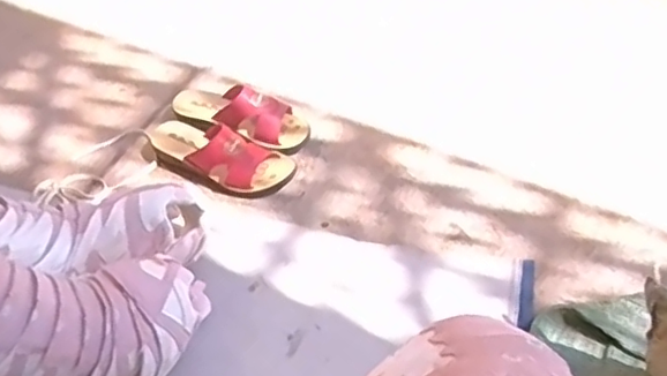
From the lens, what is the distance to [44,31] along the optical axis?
124.9cm

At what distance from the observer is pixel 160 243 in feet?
2.711

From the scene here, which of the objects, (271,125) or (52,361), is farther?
(271,125)

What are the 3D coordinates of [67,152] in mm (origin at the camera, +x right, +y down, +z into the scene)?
(-418, -55, 1074)

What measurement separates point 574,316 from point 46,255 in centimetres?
64.2

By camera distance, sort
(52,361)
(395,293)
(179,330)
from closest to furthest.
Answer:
(52,361)
(179,330)
(395,293)

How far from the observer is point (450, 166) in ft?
3.402

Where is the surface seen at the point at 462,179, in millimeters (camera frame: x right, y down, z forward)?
(192, -13, 1022)

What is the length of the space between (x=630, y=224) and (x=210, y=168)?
0.605 metres

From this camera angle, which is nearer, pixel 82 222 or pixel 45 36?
pixel 82 222

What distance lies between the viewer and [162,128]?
105.5 centimetres

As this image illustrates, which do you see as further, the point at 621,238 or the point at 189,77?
the point at 189,77

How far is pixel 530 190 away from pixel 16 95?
0.859 meters

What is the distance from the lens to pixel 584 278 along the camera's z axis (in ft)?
2.976

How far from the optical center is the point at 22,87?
117.8cm

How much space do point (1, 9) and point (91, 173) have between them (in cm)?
48.0

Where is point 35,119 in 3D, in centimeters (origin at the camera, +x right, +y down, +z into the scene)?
(-48.5, -11.2, 111.2)

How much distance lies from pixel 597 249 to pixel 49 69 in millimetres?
947

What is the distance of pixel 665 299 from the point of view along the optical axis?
0.704 metres

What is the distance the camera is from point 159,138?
1.048 metres

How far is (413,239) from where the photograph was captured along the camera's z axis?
0.967m

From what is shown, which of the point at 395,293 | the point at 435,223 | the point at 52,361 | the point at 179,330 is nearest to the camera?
the point at 52,361

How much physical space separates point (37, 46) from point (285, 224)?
61.2 centimetres
